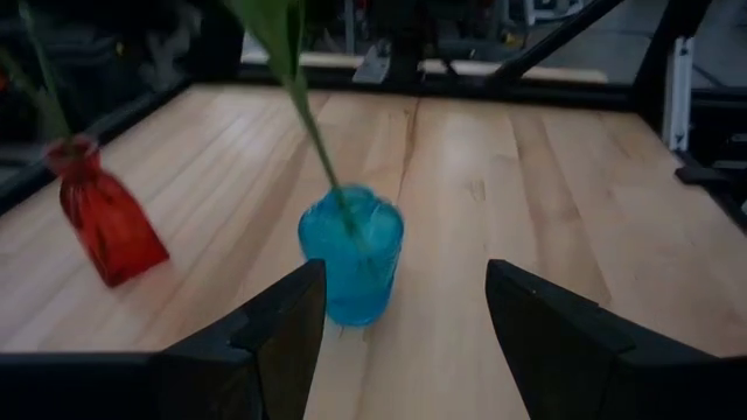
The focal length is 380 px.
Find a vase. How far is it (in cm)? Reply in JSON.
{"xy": [102, 210], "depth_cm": 28.3}
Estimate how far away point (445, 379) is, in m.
0.25
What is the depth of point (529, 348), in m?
0.08
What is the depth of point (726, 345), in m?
0.27
